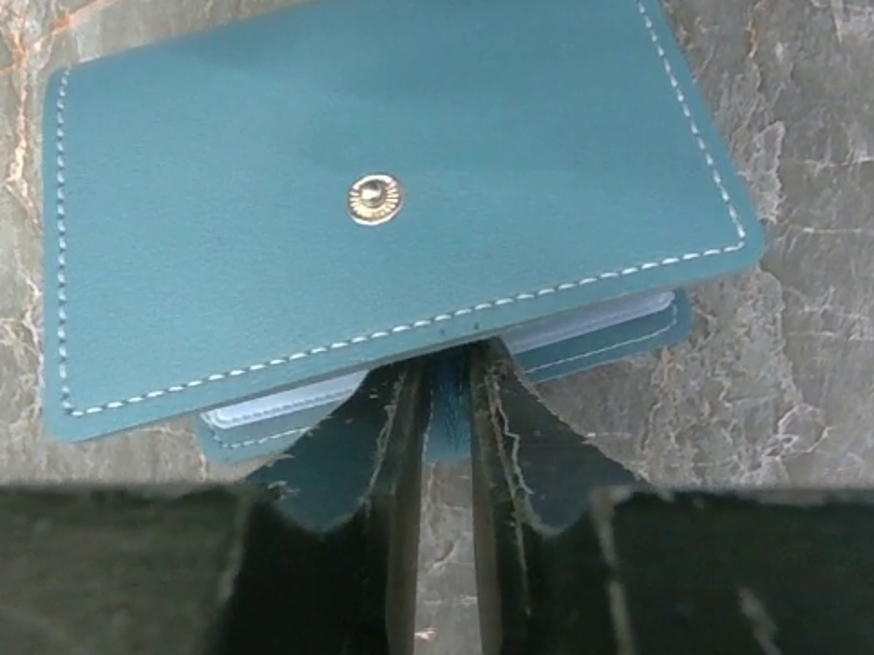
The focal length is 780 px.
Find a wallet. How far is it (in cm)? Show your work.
Position in the image: (402, 170)
Opposite edges: (45, 291), (710, 115)
Size in pixels = √((710 - 45)² + (291 - 115)²) = 688 px
Actual size ≈ 10.3 cm
Distance from the camera = focal length · actual size / size in pixels = 780 · 10.3 / 688 = 11.7 cm
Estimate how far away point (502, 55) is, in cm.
12.7
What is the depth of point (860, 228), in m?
0.162
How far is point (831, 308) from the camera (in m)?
0.164
